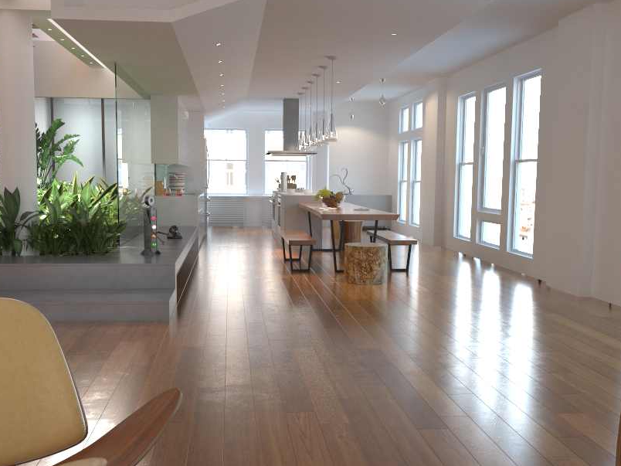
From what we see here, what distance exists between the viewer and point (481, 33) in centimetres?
768

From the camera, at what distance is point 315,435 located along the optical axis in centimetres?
296

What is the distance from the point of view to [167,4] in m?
5.31

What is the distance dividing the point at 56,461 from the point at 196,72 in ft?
19.3

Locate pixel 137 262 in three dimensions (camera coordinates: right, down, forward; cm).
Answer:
(-150, 25, 588)

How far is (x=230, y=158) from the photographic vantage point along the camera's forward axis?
15277mm

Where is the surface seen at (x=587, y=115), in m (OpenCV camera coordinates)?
(2.57, -1.09, 6.44)

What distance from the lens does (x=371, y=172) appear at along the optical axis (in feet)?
49.1

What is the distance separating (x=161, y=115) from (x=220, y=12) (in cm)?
473

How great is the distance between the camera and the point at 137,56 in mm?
6674

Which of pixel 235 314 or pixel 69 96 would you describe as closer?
pixel 235 314

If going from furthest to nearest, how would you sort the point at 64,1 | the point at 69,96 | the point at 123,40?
the point at 69,96 > the point at 123,40 > the point at 64,1

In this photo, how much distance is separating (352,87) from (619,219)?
5.73 meters

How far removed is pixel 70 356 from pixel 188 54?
3.51 meters

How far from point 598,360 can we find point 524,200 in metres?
4.23

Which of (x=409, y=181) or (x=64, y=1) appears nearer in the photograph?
(x=64, y=1)

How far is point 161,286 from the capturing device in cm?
585

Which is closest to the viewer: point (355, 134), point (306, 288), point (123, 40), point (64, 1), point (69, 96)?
point (64, 1)

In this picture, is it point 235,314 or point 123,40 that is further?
point 123,40

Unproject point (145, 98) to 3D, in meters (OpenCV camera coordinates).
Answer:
(-2.27, -1.85, 9.44)

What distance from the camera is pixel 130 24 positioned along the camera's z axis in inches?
208

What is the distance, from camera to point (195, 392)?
3521mm

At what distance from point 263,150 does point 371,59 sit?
7.25 m
